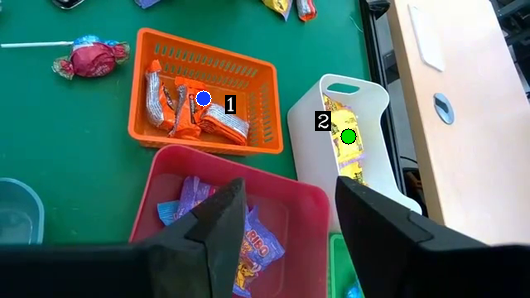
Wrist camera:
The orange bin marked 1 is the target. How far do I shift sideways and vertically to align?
Left by 8.0 cm / up by 0.0 cm.

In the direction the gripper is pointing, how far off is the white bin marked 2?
24.4 cm.

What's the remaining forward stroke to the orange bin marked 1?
21.2 cm.

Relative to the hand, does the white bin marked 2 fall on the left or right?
Right.

